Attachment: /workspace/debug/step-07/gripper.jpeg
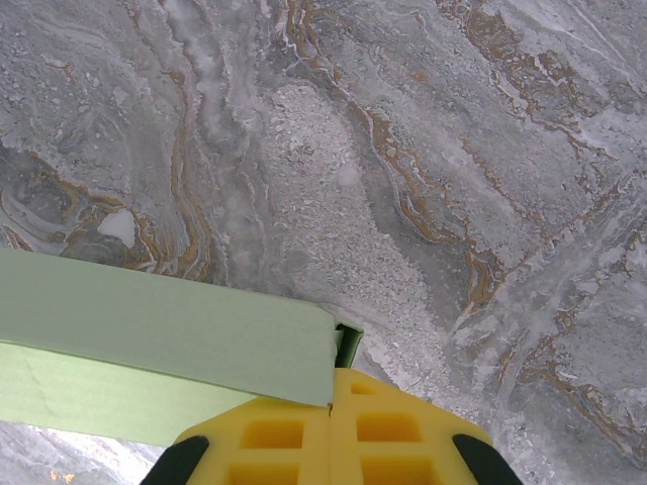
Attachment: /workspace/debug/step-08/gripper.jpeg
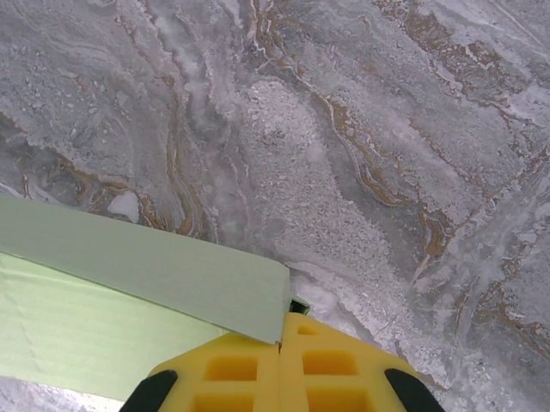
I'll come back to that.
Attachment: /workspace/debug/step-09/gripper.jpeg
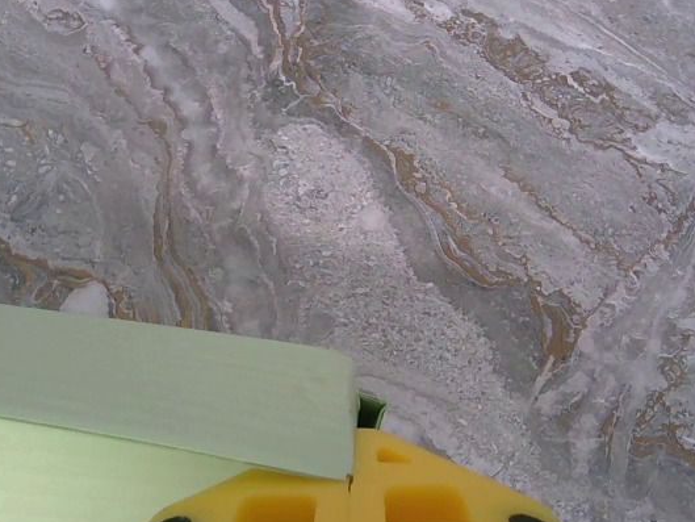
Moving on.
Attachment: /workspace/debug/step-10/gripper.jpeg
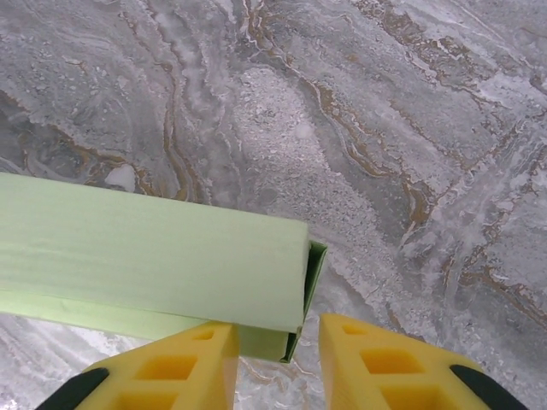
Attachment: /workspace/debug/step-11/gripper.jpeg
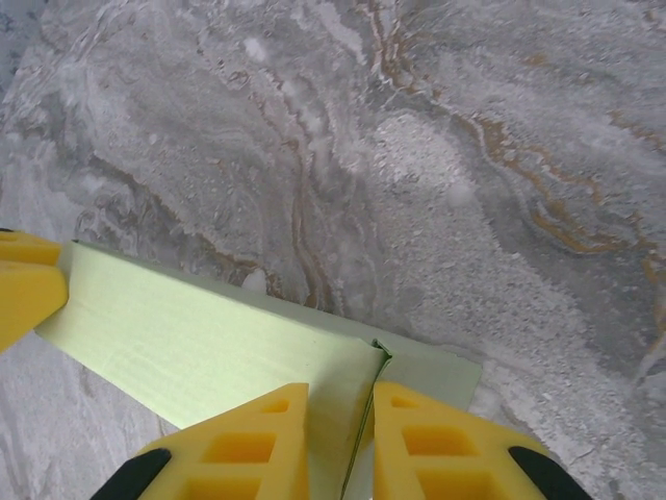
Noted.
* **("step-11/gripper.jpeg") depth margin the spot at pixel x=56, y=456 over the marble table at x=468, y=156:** 98mm
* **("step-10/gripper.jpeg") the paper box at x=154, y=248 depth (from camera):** 99mm
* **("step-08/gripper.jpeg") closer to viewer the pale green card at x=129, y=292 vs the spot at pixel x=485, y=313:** the pale green card at x=129, y=292
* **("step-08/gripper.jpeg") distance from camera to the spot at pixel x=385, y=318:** 204mm
